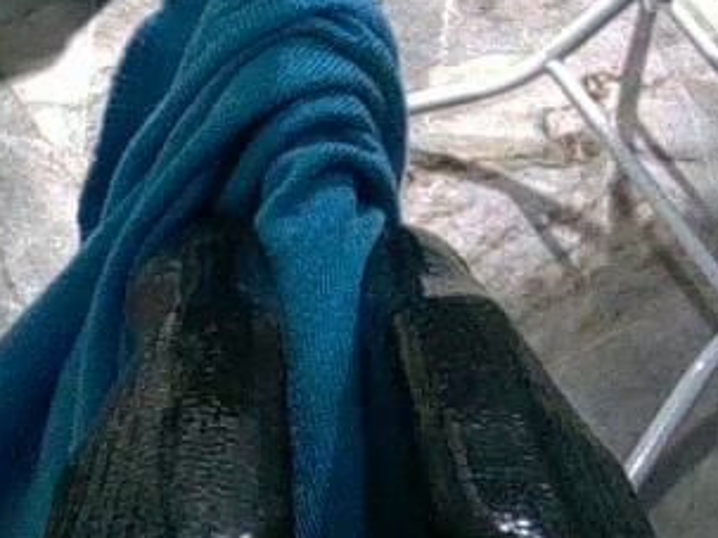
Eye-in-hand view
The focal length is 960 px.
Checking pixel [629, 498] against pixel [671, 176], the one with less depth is pixel [629, 498].
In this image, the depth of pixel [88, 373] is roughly 9.2 cm.
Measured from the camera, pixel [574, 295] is 105.4 cm away.
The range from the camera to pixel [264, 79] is 8.7 cm.
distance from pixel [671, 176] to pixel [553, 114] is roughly 15.3 cm
